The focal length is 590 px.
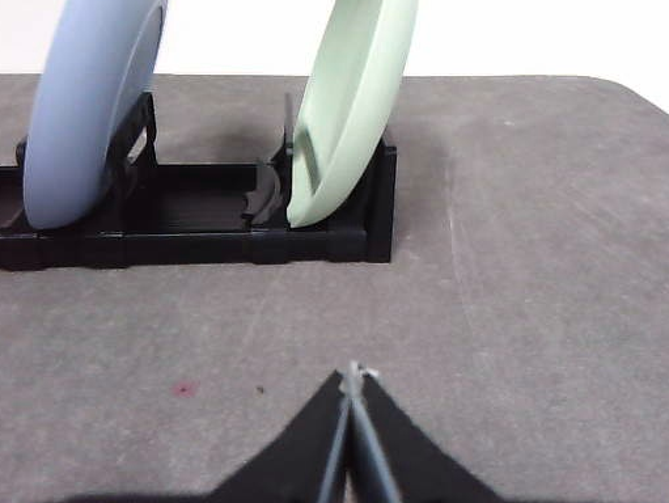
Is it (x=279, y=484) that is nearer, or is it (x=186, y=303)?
(x=279, y=484)

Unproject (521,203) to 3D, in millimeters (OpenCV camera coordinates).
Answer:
(146, -37, 457)

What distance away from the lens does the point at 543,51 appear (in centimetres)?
74.1

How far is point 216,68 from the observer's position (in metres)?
0.728

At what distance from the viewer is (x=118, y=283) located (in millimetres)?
361

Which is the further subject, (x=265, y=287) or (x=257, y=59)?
(x=257, y=59)

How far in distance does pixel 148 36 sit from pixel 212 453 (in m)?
0.238

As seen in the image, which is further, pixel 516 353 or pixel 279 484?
pixel 516 353

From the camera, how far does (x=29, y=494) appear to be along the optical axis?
0.238 meters

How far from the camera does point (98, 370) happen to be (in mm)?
298

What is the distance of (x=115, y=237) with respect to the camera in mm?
367

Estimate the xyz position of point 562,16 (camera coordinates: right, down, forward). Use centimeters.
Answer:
(27.6, -28.5, 71.9)

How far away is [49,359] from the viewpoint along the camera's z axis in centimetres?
30.4

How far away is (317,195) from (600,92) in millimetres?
521

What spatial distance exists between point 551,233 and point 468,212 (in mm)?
62

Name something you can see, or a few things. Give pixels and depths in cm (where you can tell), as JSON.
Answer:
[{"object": "plate rack", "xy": [165, 227], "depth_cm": 41.0}, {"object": "green plate", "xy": [354, 89]}, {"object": "blue plate", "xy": [92, 89], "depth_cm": 29.6}]

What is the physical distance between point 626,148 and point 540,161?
0.097 meters

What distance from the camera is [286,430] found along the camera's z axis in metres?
0.098
